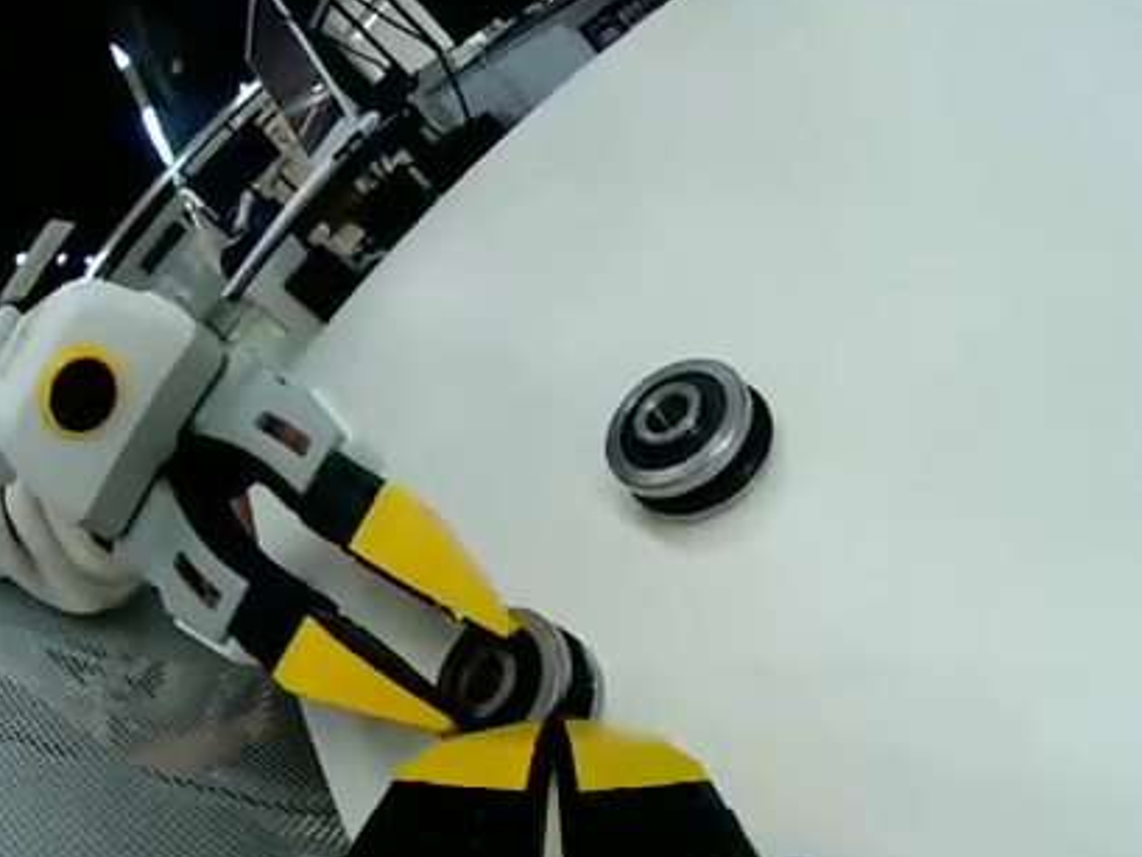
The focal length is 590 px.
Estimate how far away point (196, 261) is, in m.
4.42
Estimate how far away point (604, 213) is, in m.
0.30
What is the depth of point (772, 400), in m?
0.16
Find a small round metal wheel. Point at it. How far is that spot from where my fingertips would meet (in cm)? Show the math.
Where the fingertips would meet: pixel (552, 716), depth ≈ 12.5 cm
Small round metal wheel: pixel (691, 436), depth ≈ 14.2 cm
Ahead = object depth − fingertip depth = 14.2 − 12.5 = 1.7 cm
Right of the fingertips ≈ 3.4 cm
Down from the fingertips ≈ -6.4 cm
Total distance = √(ahead² + right² + down²) = √(1.7² + 3.4² + (-6.4)²) = 7.4 cm
